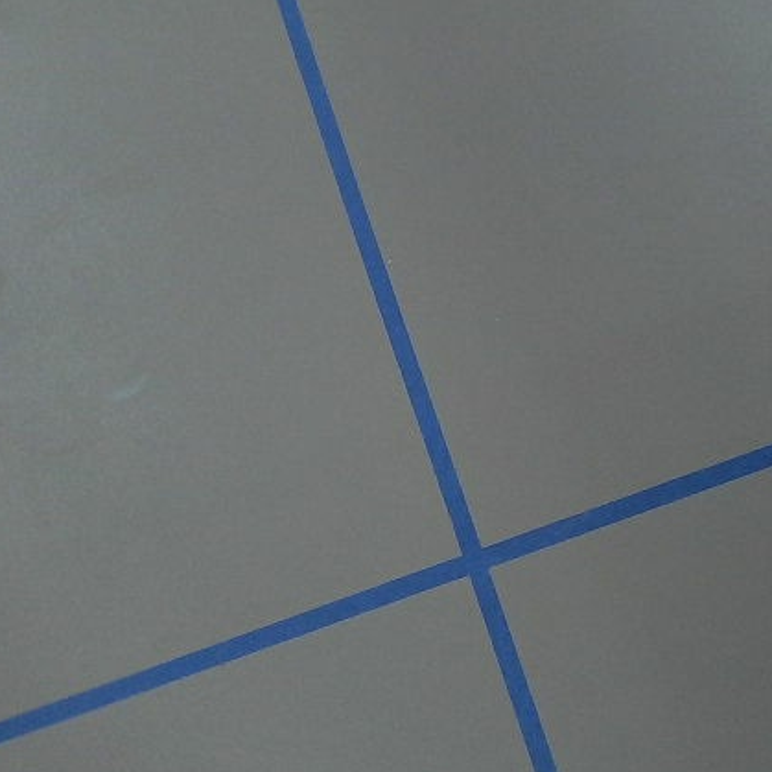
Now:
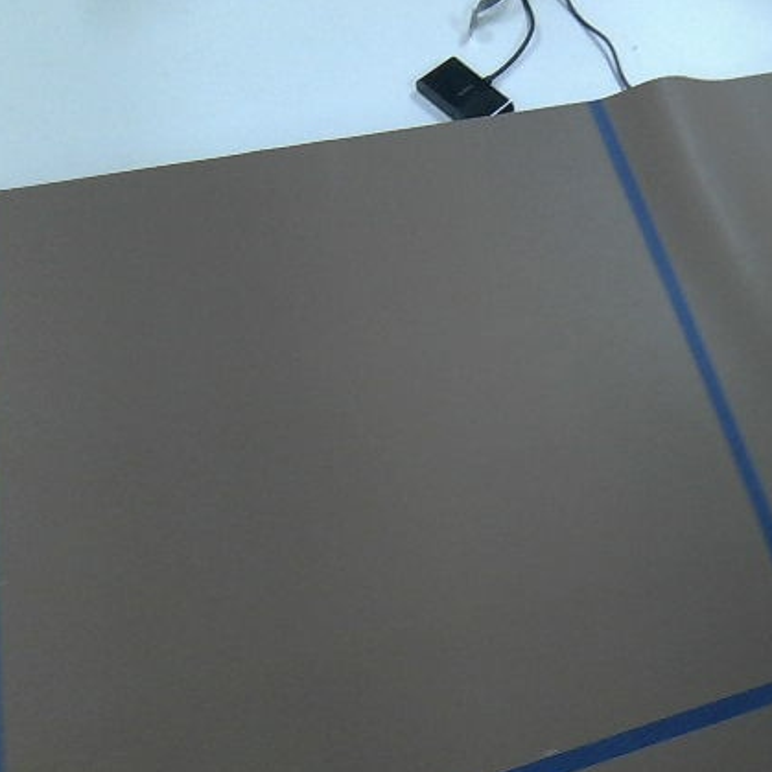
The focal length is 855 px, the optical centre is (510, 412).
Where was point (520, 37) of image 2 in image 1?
out of view
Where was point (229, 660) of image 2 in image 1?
[599, 318]
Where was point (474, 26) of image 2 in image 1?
out of view
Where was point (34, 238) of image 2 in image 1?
out of view
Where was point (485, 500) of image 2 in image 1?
out of view
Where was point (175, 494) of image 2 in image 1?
[517, 165]
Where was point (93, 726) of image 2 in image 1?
[486, 386]
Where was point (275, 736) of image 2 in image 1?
[655, 384]
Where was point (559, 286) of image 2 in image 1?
out of view
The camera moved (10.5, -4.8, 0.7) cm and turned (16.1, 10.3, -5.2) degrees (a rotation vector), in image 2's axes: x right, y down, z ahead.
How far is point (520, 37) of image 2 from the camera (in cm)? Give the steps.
Same point in image 1: out of view, so can't triangulate
Depth by eye ~ 76.1 cm
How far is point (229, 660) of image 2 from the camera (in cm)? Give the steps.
Same point in image 1: (599, 318)
Lens distortion: small
Without the rotation = (599, 318) rotated by (-16.1, -10.3, 5.2) degrees = (441, 562)
Disparity in x = 441 - 229 = 212 px
Pixels from centre = 441 - 510 = -69 px
Depth = (focal length * move right - pixels from centre * move ahead) / disparity = (855 * 10.5 - (-69) * 0.7) / 212 = (8977.5 - (-48.3)) / 212 = 9025.8 / 212 = 42.6 cm
